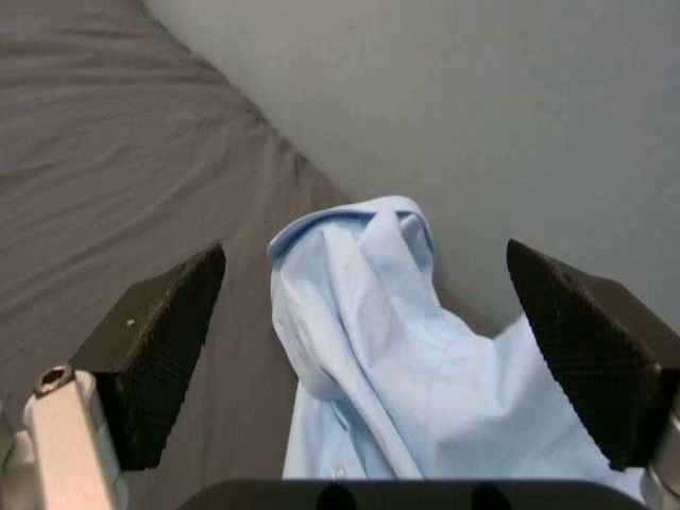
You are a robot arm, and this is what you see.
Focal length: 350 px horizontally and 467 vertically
- pixel (334, 71) camera range (centimeters): 56
- foreground pick, pixel (592, 55) vs pixel (32, 204): pixel (592, 55)
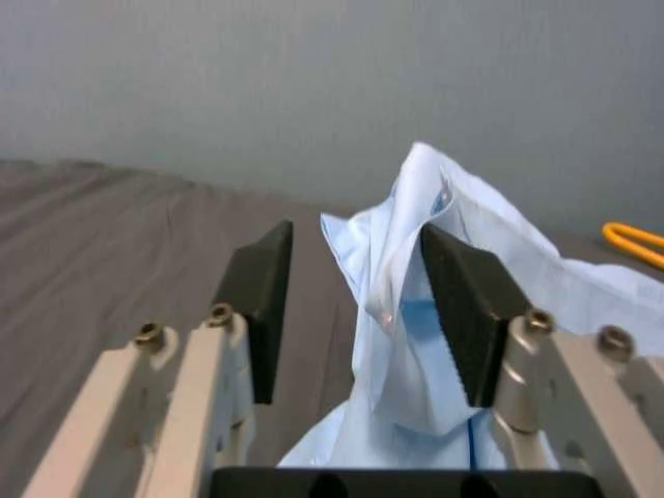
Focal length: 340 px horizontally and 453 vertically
- pixel (361, 135) camera range (centimeters): 50
- foreground pick, pixel (168, 276) vs pixel (140, 404): pixel (140, 404)
